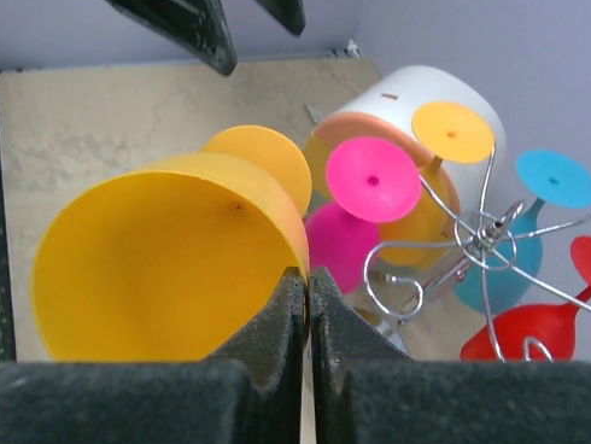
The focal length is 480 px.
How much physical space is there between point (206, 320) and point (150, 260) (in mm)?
32

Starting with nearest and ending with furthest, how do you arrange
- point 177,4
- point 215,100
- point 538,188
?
point 177,4
point 538,188
point 215,100

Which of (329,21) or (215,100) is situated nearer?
(215,100)

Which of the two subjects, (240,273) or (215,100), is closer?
(240,273)

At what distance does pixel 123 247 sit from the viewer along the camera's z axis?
17.0cm

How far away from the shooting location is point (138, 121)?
0.787m

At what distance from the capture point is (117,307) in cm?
17.1

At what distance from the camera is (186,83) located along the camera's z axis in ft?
2.826

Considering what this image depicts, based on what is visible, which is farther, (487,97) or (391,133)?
(487,97)

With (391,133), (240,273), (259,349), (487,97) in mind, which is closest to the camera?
(259,349)

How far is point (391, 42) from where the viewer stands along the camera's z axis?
950 mm

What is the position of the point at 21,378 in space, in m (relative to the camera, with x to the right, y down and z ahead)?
(-0.020, 0.011, 0.035)

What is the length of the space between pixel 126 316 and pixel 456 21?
31.26 inches

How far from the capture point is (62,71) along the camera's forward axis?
2.665ft

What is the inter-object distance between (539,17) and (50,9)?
29.49 inches

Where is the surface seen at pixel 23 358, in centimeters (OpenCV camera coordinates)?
(-31.4, 15.8, 55.3)

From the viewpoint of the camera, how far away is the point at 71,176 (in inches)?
27.60

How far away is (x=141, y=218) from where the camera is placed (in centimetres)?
17.0

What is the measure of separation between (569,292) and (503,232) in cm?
42.9

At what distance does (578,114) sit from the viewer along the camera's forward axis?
0.629 m

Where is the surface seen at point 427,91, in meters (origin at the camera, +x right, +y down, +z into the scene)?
(0.167, -0.166, 0.593)

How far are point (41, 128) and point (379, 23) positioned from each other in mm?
668

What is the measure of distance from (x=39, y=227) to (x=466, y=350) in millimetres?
562
